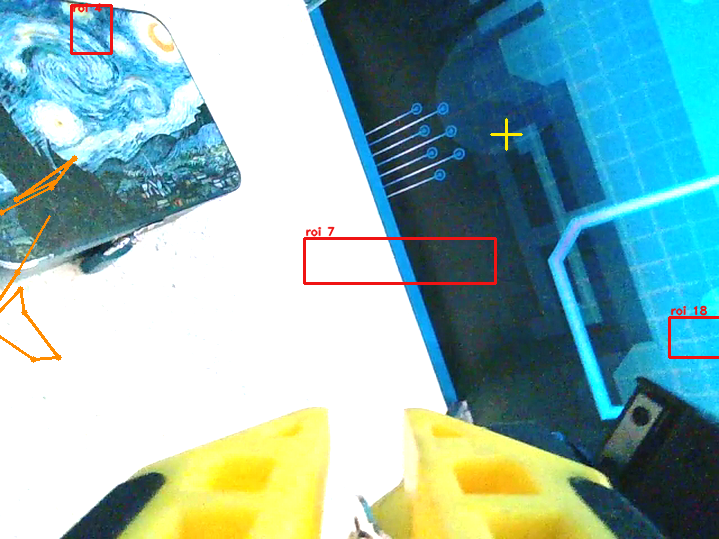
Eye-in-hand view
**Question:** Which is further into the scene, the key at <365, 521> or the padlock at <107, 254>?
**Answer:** The padlock

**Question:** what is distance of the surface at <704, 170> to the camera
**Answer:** 537 mm

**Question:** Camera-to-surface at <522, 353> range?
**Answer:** 677 mm

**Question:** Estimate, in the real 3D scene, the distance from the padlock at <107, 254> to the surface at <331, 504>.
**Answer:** 299 mm

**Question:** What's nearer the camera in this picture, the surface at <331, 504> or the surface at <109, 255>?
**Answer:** The surface at <109, 255>

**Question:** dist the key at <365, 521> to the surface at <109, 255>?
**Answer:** 244 mm

